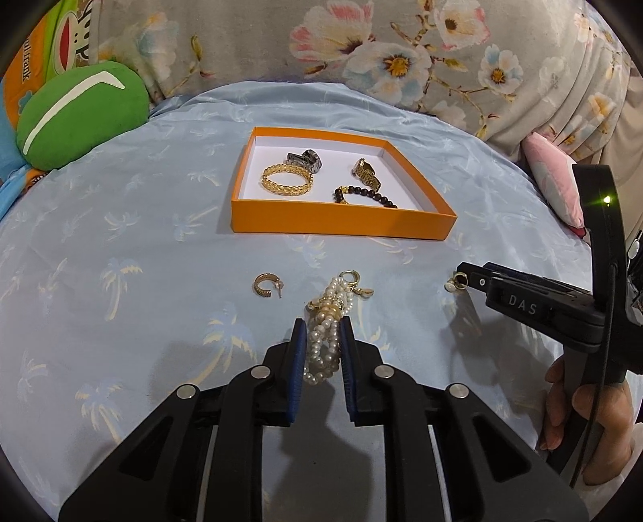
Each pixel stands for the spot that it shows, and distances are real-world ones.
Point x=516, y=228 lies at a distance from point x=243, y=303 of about 40.7 cm.
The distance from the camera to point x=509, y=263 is 22.9 cm.
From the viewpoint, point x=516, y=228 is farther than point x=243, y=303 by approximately 15.9 cm.
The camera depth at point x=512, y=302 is 10.6 cm.
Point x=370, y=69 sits 45.4 cm from the camera.
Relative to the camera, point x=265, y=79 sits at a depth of 46.3 cm.
